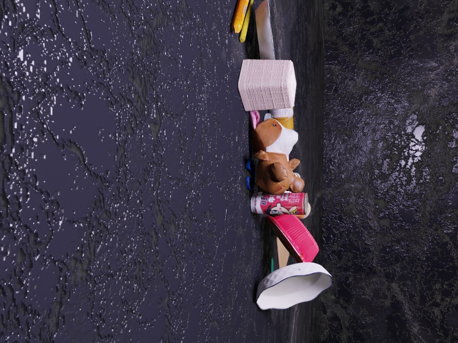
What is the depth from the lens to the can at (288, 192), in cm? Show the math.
Opposite edges: (290, 192), (276, 236)
Actual size parallel to the image plane ≈ 13.9 cm
Apparent size = √((290 − 276)² + (236 − 192)²) = 46 px
Focal length ≈ 440 px
Distance = focal length × actual size / apparent size = 440 × 13.9 / 46 = 133.0 cm
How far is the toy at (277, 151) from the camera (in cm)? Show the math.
Opposite edges: (272, 117), (280, 194)
Actual size parallel to the image plane ≈ 18.1 cm
Apparent size = √((280 − 272)² + (194 − 117)²) = 77 px
Distance = focal length × actual size / apparent size = 440 × 18.1 / 77 = 103.4 cm
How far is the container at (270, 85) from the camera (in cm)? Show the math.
Opposite edges: (237, 85), (296, 85)
Actual size parallel to the image plane ≈ 13.0 cm
Apparent size = 296 − 237 = 59 px
Distance = focal length × actual size / apparent size = 440 × 13.0 / 59 = 96.9 cm
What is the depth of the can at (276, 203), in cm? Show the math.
Opposite edges: (250, 201), (308, 204)
Actual size parallel to the image plane ≈ 14.0 cm
Apparent size = √((308 − 250)² + (204 − 201)²) = 58 px
Distance = focal length × actual size / apparent size = 440 × 14.0 / 58 = 106.2 cm
